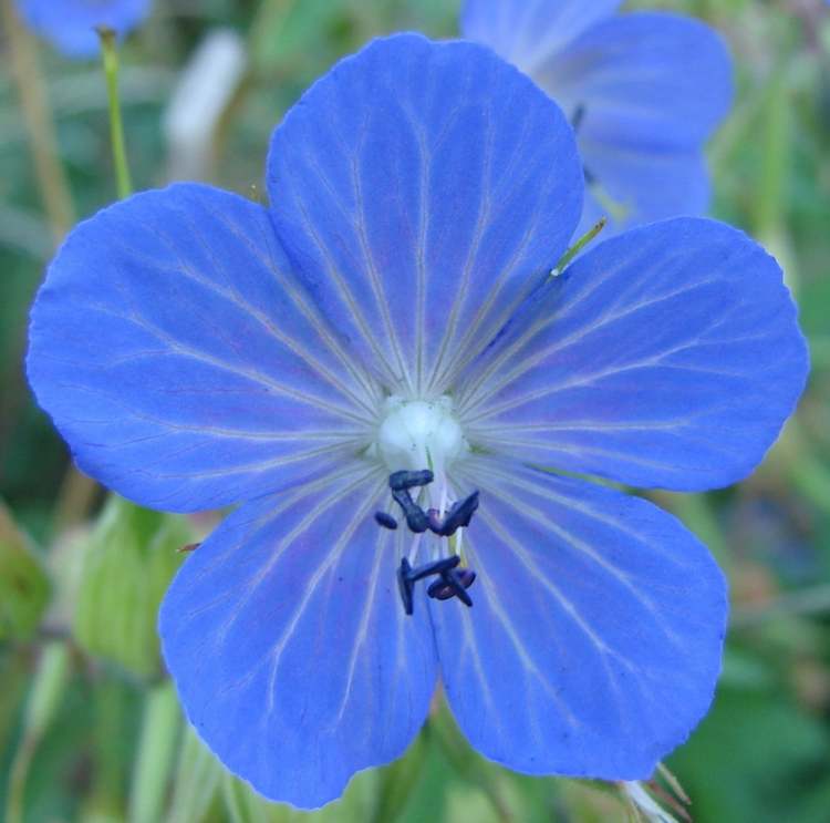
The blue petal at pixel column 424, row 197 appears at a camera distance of 0.098 m.
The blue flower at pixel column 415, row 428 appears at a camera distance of 0.105 m.
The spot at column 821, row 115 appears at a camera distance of 0.155 m.
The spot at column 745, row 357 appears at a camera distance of 0.098 m.
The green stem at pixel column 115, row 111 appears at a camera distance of 0.109 m.
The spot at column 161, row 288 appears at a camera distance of 0.097 m.
